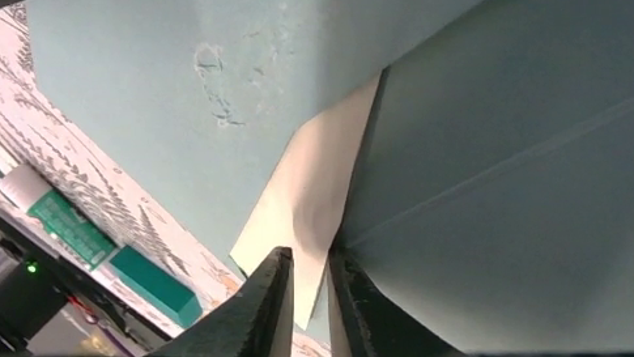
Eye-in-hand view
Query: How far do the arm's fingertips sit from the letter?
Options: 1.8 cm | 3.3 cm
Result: 1.8 cm
